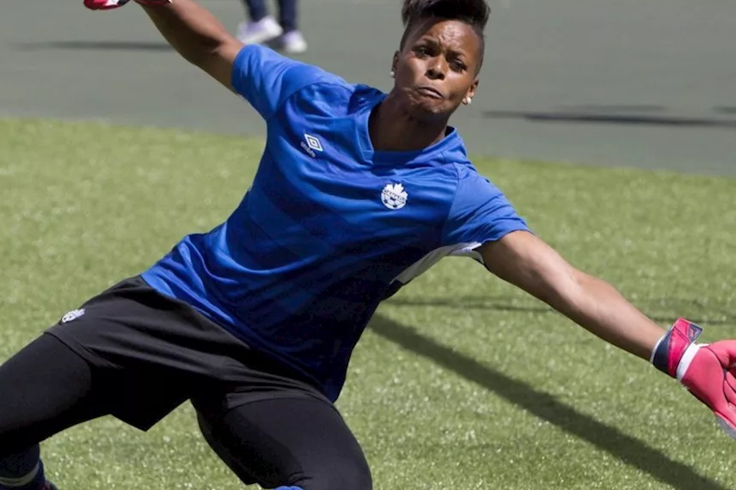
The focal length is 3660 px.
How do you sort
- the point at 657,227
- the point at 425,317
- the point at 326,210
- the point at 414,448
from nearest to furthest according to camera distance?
the point at 326,210 < the point at 414,448 < the point at 425,317 < the point at 657,227

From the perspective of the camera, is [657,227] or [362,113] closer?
[362,113]

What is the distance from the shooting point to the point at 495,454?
35.8 feet

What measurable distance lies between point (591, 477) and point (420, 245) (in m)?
2.44

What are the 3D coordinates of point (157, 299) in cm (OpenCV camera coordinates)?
(-48, 13, 844)

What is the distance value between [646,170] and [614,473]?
9.96m

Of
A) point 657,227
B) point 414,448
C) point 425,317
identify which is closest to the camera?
point 414,448

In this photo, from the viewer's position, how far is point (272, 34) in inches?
1148

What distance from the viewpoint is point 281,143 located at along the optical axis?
8.43 metres

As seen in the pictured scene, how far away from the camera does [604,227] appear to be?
17477mm

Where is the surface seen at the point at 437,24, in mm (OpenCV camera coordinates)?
(156, -496, 8230)

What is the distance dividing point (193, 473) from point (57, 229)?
6.85 m

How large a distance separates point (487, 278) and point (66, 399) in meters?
7.77

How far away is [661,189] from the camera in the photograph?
19241 millimetres

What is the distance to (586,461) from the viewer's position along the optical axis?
35.3 ft

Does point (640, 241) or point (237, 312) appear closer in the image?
point (237, 312)

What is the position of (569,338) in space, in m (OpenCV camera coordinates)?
(0.76, 0.35, 13.73)

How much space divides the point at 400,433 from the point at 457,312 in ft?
10.8

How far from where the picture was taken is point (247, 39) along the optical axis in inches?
1148

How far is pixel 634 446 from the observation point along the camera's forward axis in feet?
36.2

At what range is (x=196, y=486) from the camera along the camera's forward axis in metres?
10.2

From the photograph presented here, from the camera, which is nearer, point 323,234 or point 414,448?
point 323,234

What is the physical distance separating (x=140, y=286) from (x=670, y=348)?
1488 mm
